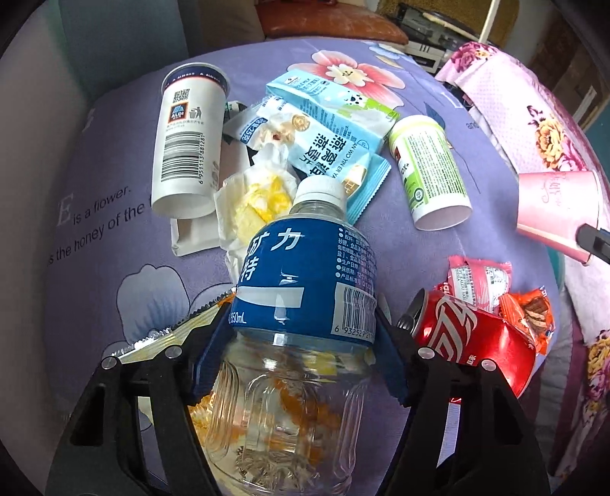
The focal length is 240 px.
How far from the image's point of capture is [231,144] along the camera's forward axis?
0.540ft

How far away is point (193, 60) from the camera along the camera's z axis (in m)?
0.261

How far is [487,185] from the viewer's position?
0.198m

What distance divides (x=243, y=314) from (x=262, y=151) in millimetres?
116

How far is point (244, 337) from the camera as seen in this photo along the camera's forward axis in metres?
0.089

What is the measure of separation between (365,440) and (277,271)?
142 millimetres

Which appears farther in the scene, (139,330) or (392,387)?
(139,330)

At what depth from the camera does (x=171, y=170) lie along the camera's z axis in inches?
4.35

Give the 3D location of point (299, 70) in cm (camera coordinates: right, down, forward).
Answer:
(0.2, -18.2, 19.0)

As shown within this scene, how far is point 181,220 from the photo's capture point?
162mm

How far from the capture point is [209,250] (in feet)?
0.526

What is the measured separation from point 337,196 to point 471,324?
0.100 meters

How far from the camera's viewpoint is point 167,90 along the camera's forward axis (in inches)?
4.70

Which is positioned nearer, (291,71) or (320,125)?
(320,125)

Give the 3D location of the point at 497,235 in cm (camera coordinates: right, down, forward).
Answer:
(20.6, -1.3, 17.7)

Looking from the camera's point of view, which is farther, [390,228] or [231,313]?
[390,228]

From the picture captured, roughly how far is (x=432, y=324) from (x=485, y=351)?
0.137 feet
